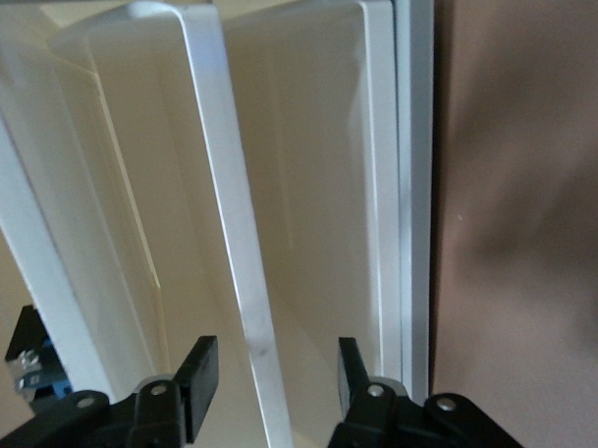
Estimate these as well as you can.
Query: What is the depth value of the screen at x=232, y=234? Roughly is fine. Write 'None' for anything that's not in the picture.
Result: None
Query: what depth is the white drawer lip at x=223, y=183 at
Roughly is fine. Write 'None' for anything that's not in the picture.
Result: About 5 inches
